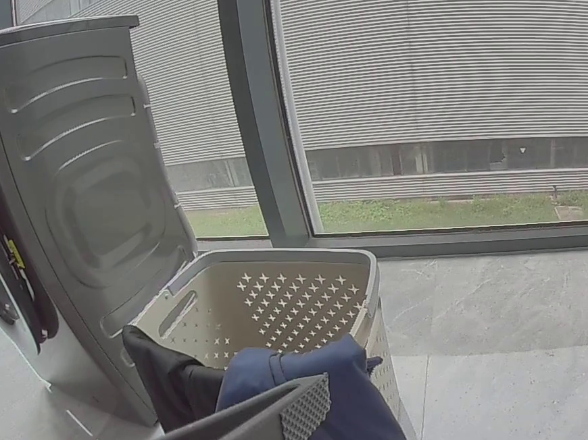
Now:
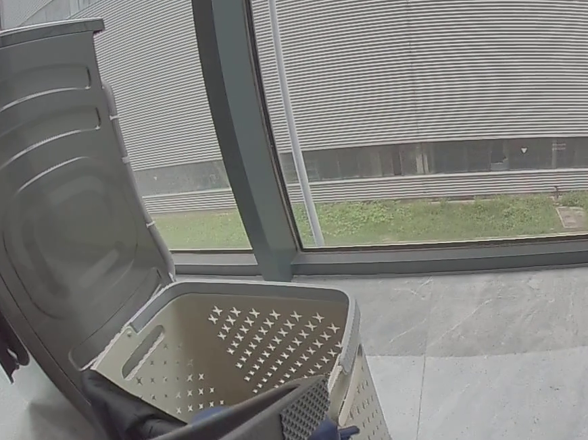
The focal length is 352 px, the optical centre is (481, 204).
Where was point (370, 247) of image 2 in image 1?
[378, 232]
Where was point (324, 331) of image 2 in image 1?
[345, 293]
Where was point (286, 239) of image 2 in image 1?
[300, 226]
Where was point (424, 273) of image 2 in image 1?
[428, 256]
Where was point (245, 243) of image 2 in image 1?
[261, 231]
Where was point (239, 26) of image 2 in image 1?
[259, 25]
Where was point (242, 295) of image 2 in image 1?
[270, 262]
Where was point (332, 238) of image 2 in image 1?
[338, 229]
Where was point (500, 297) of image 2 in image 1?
[499, 277]
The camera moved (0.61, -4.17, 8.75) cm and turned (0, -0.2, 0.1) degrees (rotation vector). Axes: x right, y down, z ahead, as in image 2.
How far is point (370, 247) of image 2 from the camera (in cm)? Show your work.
Match in image 1: (378, 232)
Lens distortion: small
Corrected for the turn = (378, 232) rotated by (0, 0.2, -0.1) degrees = (379, 232)
Shift in y = 232 - 247 = -15 px
Pixels from centre = 232 - 204 = 28 px
Depth = (focal length * move down - pixels from centre * move ahead) / shift = (352 * (-4.17) - 28 * 8.75) / (-15) = (-1467.84 - 245) / (-15) = -1712.84 / (-15) = 114.2 cm
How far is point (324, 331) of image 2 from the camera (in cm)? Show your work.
Match in image 1: (345, 293)
Lens distortion: too large to triangulate
Estimated depth ≈ 51.0 cm
